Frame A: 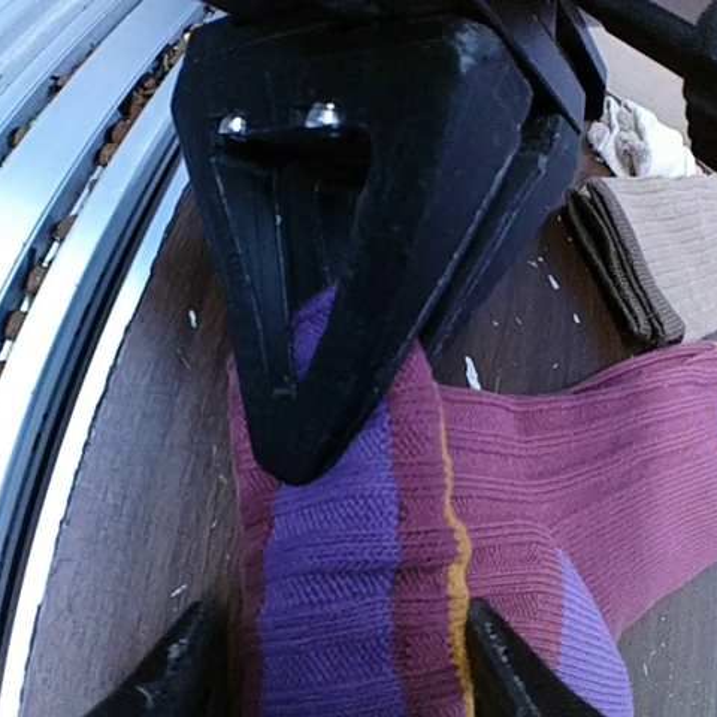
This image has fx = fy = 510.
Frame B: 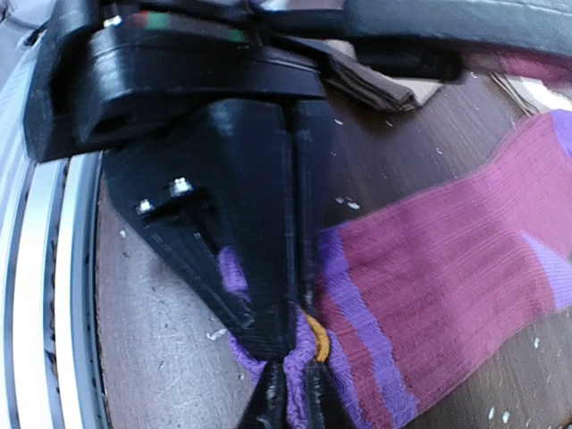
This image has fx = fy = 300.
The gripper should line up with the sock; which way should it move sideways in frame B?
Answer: right
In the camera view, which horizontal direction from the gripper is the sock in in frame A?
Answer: right
